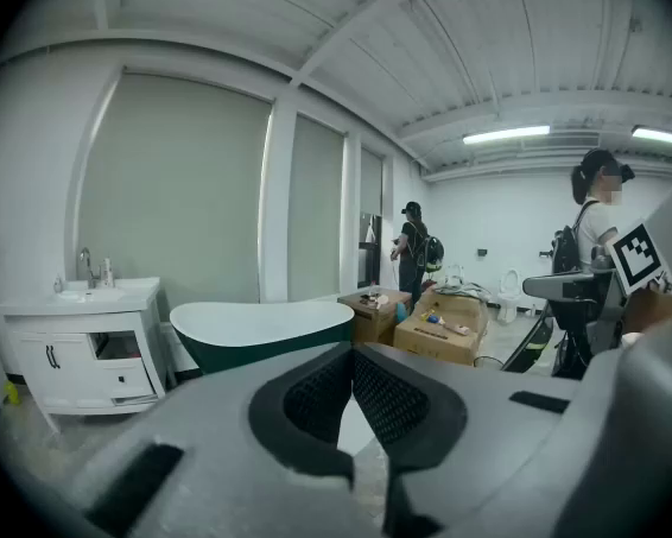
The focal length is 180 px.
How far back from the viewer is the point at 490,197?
2.62 metres

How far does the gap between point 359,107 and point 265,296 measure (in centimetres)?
239.2

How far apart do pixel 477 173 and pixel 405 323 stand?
354.5cm

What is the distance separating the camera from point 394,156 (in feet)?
8.32

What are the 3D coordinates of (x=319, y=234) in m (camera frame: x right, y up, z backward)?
(-0.188, 0.396, -2.037)

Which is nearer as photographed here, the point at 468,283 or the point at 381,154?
the point at 468,283

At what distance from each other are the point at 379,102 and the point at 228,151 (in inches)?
75.37

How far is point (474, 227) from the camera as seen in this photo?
2.94 metres

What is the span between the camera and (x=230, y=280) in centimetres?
147.4

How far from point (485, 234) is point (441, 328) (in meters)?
2.85

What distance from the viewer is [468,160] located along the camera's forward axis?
8.780ft

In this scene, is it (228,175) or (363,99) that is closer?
(228,175)

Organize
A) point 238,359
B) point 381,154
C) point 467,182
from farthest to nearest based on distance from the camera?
point 467,182 → point 381,154 → point 238,359

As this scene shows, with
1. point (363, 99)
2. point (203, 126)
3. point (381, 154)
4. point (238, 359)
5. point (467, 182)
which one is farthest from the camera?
point (467, 182)

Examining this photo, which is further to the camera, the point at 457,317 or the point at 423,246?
the point at 423,246

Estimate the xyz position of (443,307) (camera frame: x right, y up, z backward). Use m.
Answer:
(0.942, -0.350, -1.413)

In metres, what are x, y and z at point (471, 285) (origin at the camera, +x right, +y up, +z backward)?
(1.284, -0.177, -1.432)

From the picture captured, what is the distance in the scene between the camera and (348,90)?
1.53 metres

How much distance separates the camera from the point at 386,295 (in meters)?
1.88

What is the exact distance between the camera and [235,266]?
1489mm

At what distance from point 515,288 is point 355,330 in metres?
2.94

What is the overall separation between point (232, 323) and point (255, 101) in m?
2.08

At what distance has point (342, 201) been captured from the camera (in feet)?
7.13
